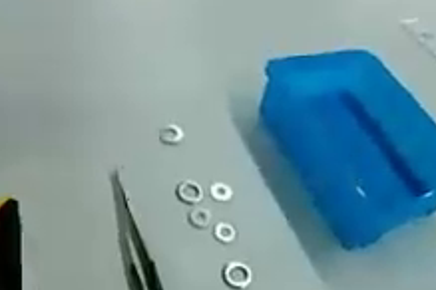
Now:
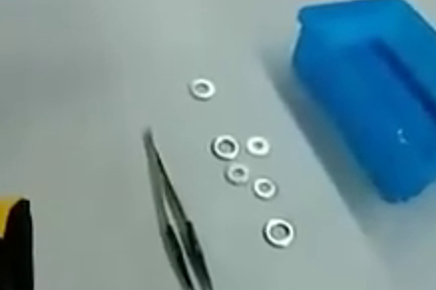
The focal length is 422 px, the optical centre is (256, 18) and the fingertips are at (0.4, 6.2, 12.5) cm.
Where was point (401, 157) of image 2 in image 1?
[359, 207]
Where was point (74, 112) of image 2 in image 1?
[47, 150]
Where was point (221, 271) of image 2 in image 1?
out of view
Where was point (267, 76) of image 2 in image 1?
[234, 124]
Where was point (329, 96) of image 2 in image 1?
[293, 146]
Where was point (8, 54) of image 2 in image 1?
out of view
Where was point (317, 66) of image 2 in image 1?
[283, 117]
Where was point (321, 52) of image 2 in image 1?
[287, 104]
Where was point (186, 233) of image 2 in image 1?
[149, 272]
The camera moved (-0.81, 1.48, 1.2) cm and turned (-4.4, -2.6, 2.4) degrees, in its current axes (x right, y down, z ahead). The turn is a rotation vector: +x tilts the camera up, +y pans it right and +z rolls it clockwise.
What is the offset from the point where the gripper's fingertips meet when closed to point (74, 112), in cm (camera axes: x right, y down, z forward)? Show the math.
Same point in image 1: (47, 150)
Lens distortion: too large to triangulate
Estimated depth ~ 27.2 cm
Right of the camera ~ -12.8 cm
Down from the camera ~ 6.6 cm
Offset = (right, down, depth) - fingertips = (-12.8, 6.6, 27.2) - (0.4, 6.2, 12.5) = (-13.2, 0.4, 14.7) cm
Between the fingers? no
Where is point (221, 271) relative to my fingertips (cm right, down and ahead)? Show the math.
Same point in image 1: out of view, so can't triangulate
Estimated depth ~ 20.7 cm
Right of the camera ~ -2.0 cm
Down from the camera ~ 14.3 cm
Offset = (right, down, depth) - fingertips = (-2.0, 14.3, 20.7) - (0.4, 6.2, 12.5) = (-2.4, 8.1, 8.2) cm
Between the fingers? no
